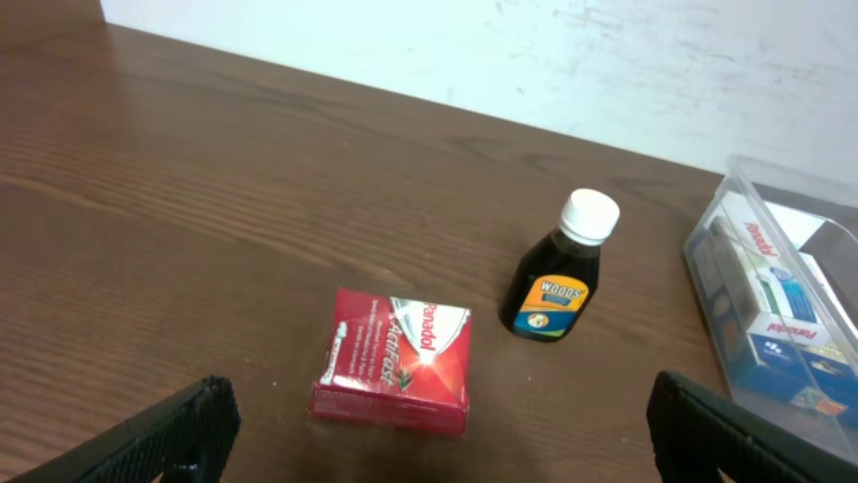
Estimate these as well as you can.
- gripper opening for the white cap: 1.2 inches
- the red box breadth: 3.0 inches
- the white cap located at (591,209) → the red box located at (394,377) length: 5.7 inches
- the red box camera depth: 9.2 inches
